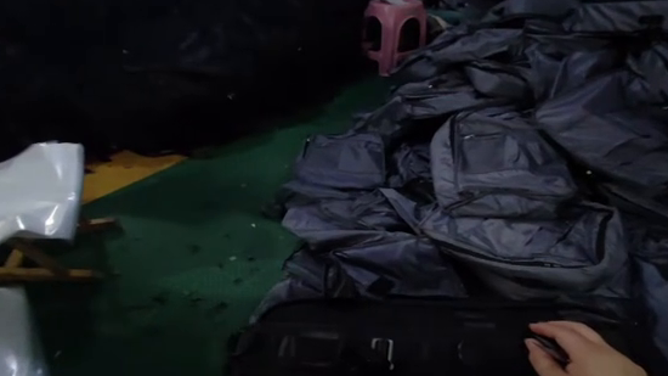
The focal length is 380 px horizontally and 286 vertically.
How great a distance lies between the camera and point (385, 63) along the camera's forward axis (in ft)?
7.991

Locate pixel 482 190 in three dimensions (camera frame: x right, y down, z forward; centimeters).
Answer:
(40.6, 1.2, 102.0)

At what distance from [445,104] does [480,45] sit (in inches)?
11.47

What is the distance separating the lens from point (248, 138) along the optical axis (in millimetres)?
1705

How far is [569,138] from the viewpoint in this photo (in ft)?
3.419

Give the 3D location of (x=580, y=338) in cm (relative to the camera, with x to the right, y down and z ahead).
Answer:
(23.3, 18.5, 31.7)

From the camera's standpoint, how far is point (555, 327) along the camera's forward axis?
0.346 meters

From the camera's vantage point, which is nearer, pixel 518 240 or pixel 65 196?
pixel 518 240

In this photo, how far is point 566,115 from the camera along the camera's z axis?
3.503 feet

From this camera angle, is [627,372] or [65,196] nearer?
[627,372]

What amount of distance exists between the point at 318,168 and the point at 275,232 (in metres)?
0.385

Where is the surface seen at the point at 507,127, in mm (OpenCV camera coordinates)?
(518, -235, 1149)

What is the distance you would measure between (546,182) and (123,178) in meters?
1.583

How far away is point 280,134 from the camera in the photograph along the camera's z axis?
171.0cm

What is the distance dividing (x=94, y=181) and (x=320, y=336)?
165.7 cm

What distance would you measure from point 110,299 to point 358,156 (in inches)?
40.24

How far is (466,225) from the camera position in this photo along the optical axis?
39.00 inches

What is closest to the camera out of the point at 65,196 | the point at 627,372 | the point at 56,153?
the point at 627,372

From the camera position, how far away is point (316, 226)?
114.7cm

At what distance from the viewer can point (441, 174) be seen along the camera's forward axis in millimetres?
1143

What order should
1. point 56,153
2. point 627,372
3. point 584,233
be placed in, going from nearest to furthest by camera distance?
point 627,372
point 584,233
point 56,153

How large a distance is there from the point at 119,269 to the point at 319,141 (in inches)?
37.63

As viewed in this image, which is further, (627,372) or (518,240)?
(518,240)
